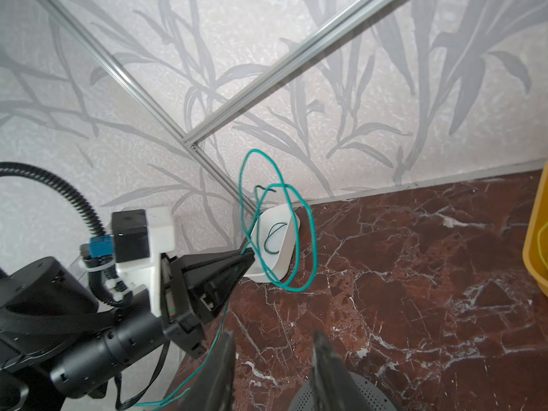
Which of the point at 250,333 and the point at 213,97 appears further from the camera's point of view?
the point at 213,97

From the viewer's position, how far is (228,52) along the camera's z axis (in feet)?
1.815

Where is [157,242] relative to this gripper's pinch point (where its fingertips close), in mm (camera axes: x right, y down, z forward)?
(-93, -22, 94)

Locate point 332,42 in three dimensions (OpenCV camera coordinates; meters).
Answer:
(0.113, -0.296, 0.453)

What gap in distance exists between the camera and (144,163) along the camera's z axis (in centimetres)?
76.6

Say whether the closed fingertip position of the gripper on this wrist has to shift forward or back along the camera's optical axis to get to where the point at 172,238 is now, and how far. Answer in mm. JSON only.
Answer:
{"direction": "forward", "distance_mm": 100}

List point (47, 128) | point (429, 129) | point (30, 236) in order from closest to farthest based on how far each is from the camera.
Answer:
1. point (429, 129)
2. point (30, 236)
3. point (47, 128)

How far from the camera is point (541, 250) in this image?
316mm

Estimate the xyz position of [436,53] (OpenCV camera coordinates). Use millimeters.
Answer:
(279, -244, 404)

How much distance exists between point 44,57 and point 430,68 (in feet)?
3.081

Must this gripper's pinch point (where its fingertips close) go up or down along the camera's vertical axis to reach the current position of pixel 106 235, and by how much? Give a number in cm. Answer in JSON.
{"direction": "up", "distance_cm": 2.8}

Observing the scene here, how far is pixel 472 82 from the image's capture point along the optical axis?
41.3 cm

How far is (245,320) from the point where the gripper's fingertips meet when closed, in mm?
622

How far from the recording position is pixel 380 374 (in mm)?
388

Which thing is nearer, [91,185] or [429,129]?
[429,129]

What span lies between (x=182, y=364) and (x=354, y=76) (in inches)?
34.14

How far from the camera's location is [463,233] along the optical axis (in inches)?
17.37

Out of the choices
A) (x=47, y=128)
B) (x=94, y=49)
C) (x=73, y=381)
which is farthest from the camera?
(x=94, y=49)

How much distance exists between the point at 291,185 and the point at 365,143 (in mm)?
306

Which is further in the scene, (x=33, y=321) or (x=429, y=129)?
(x=429, y=129)

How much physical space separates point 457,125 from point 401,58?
0.173m

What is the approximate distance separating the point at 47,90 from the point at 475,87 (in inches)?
39.25

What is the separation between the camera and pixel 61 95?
0.638 m

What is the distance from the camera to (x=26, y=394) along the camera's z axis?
19.1cm

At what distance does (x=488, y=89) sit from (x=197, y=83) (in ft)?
2.144

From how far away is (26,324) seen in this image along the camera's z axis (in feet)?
0.568

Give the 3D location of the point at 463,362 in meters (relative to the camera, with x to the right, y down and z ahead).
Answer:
(0.273, 0.211, 0.335)
